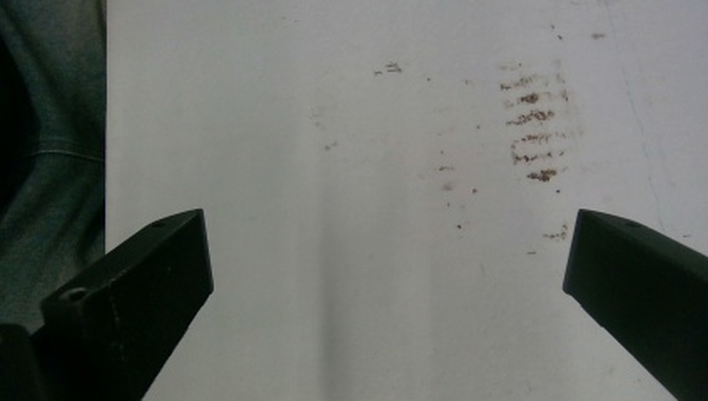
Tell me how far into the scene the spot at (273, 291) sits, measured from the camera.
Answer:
Around 7.4 inches
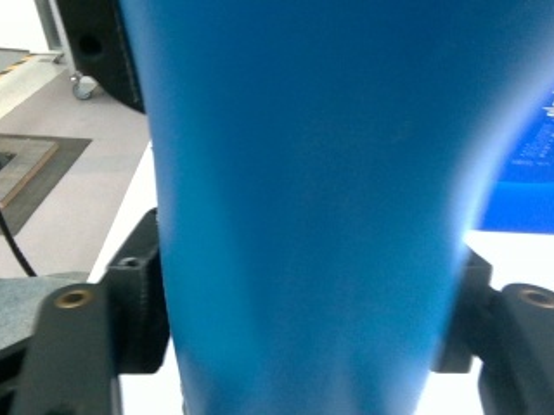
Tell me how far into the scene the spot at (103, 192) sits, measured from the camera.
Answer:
Around 52.2 inches
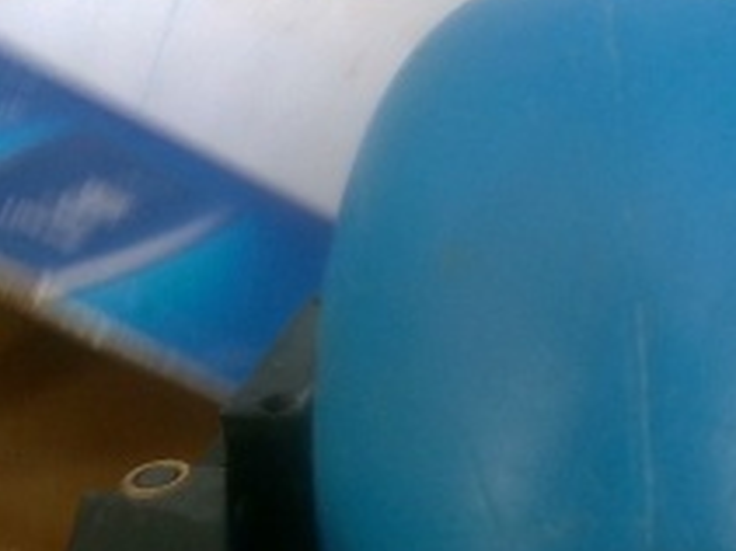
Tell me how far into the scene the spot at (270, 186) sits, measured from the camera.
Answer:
Around 14.1 inches
